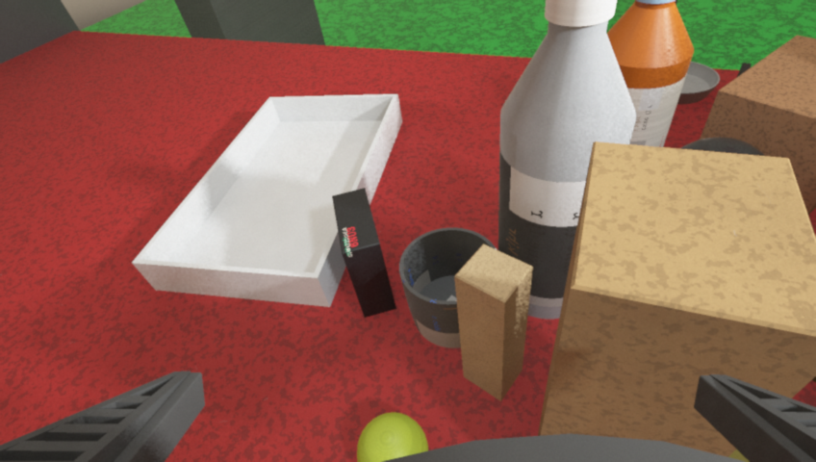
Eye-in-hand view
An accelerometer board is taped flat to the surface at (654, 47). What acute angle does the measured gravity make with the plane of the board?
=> 33 deg
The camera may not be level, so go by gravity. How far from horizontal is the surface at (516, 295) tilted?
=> 89 deg
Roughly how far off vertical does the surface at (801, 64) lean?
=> 90 deg
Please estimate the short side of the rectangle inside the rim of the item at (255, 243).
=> 16 cm
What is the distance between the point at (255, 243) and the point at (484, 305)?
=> 26 cm
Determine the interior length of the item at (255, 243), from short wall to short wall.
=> 26 cm
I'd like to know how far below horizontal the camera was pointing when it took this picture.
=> 44 deg
